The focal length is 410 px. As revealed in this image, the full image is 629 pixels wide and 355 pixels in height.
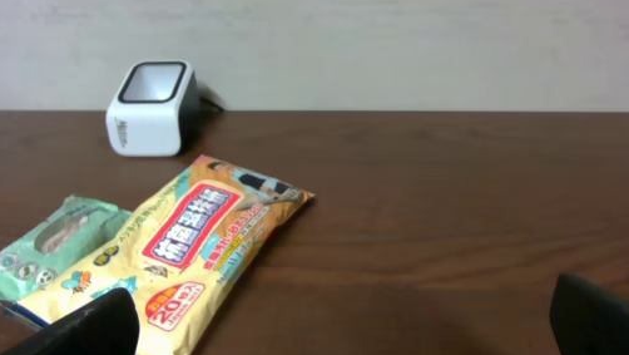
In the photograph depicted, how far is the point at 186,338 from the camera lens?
254 mm

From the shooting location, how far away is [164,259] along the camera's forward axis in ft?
0.99

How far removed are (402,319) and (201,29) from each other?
460mm

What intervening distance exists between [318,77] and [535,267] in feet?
1.24

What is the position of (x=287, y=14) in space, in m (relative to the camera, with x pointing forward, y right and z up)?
(0.537, -0.035, 0.216)

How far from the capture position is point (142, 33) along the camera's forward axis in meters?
0.57

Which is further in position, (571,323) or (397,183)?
(397,183)

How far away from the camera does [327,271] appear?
333mm

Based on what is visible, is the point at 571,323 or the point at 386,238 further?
the point at 386,238

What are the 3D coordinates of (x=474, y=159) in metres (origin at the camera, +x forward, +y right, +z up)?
(0.472, 0.190, 0.021)

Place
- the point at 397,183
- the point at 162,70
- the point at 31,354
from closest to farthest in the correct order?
the point at 31,354 < the point at 397,183 < the point at 162,70

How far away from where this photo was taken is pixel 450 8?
51.4cm

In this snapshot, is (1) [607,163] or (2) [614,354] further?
(1) [607,163]

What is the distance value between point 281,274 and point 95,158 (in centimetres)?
31.5

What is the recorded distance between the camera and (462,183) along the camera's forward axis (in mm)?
430

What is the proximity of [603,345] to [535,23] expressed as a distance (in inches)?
21.65

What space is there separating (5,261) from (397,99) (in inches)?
18.88

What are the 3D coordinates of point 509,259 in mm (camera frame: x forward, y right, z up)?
(333, 164, -68)

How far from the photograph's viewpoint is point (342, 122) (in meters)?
0.57

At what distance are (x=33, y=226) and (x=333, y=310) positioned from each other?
307 mm

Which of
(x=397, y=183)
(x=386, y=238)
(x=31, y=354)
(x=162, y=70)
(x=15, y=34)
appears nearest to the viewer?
(x=31, y=354)

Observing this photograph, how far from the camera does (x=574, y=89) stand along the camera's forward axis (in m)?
0.56

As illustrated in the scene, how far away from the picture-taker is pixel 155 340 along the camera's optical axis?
0.25 m
